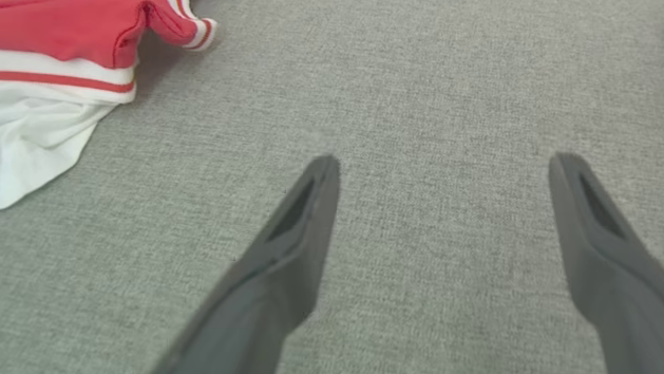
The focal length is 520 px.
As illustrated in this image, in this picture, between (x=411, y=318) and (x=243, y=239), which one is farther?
(x=243, y=239)

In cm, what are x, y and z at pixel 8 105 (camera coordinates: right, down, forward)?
(-12.3, -3.2, 22.1)

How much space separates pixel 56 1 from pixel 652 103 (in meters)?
0.258

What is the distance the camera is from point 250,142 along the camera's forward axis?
21.5 centimetres

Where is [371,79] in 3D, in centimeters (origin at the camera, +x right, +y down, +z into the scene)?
(1.8, -4.9, 23.2)

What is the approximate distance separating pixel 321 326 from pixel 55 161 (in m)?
0.124

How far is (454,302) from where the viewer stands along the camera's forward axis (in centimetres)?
16.3

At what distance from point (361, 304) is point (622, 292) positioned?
0.105 metres

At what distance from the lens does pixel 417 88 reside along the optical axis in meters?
0.225

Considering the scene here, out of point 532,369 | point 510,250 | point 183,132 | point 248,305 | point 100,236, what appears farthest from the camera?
point 183,132

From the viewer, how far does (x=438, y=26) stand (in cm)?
25.7

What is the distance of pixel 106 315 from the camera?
0.584ft

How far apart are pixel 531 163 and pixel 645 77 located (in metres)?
0.086

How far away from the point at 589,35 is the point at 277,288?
23.3 centimetres

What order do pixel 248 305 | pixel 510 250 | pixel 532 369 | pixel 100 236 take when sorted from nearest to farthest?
pixel 248 305 → pixel 532 369 → pixel 510 250 → pixel 100 236

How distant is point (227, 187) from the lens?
20.2cm

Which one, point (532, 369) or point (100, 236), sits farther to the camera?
point (100, 236)

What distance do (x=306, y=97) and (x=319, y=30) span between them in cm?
5.5

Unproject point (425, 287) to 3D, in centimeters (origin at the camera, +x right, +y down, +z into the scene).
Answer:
(3.1, 3.3, 16.8)

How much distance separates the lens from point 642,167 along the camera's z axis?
7.22 inches

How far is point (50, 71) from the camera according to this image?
0.224 meters

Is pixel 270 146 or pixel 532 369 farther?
pixel 270 146

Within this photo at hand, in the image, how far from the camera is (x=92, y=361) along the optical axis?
17.0 centimetres
